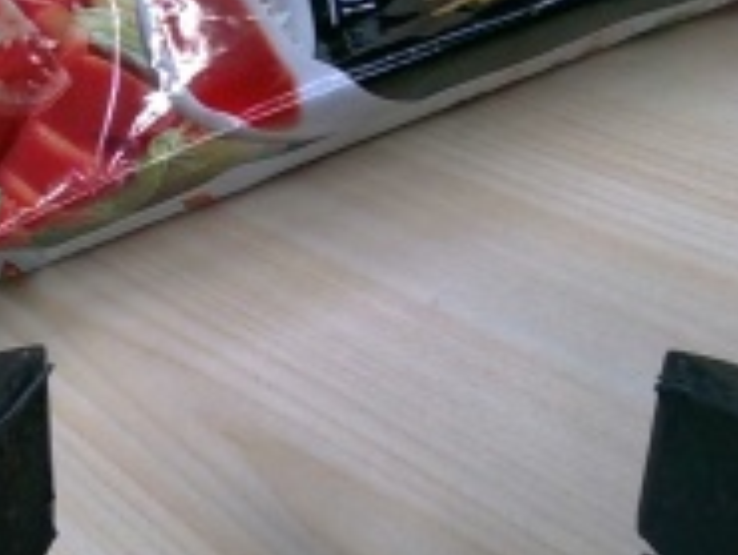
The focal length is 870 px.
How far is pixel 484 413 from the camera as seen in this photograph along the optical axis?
0.480ft

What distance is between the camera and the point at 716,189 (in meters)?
0.16

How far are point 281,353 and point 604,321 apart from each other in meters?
0.06

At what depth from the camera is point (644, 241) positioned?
6.24 inches

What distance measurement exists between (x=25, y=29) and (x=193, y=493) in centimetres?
9.5

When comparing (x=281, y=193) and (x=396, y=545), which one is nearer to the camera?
(x=396, y=545)

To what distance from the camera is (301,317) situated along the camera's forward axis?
16.4 centimetres

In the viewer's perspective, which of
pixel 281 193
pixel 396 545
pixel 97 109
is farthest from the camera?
pixel 281 193

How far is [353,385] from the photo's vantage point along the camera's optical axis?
6.05 inches

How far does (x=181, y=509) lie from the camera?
0.481 feet

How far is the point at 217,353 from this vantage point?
16.3cm

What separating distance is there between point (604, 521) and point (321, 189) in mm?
85

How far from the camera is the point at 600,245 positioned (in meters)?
0.16

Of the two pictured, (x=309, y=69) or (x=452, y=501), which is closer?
(x=452, y=501)

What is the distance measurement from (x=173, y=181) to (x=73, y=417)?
49mm

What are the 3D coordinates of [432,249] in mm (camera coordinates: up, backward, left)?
(5, -166, -11)

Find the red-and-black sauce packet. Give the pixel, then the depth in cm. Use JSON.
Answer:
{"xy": [357, 37], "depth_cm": 16.5}

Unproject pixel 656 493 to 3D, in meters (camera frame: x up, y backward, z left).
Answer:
(-0.024, -0.097, -0.031)
